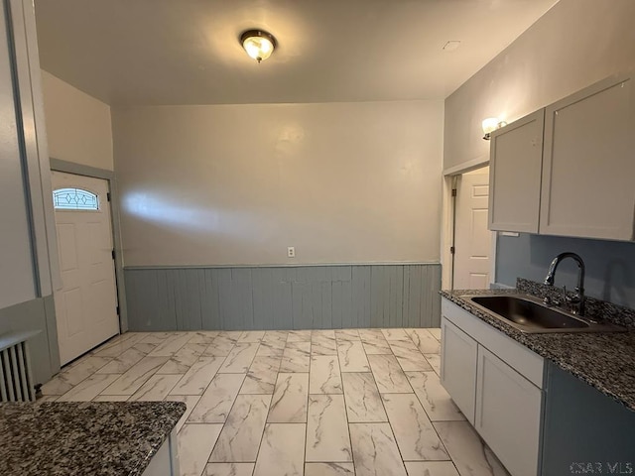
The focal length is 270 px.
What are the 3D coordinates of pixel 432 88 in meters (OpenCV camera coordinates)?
(1.29, -1.68, 3.04)

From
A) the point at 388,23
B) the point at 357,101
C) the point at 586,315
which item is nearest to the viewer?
the point at 586,315

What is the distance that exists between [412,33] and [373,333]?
3.11 m

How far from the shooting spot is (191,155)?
135 inches

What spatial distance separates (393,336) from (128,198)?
3.78 meters

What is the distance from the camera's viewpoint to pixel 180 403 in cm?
95

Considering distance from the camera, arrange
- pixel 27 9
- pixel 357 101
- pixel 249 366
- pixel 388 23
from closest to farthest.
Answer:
pixel 27 9
pixel 388 23
pixel 249 366
pixel 357 101

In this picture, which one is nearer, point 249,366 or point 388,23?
point 388,23

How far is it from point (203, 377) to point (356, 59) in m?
3.28

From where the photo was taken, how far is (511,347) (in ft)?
4.63

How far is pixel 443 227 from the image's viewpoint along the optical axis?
3.41 m

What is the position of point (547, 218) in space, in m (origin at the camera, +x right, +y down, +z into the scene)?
(1.32, -0.11, 1.56)

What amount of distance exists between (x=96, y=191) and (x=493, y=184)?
13.5 ft

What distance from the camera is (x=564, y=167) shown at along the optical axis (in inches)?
57.0

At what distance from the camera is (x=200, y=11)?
6.16ft

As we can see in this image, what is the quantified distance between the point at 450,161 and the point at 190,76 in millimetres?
2992

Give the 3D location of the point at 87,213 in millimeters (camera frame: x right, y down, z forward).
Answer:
(-2621, -277, 3080)

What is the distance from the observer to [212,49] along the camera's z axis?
228 centimetres

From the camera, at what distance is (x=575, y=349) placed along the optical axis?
48.0 inches

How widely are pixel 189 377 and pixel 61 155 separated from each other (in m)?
2.59

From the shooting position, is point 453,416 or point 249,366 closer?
point 453,416

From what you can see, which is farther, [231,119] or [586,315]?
[231,119]

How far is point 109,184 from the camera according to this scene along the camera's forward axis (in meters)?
3.38
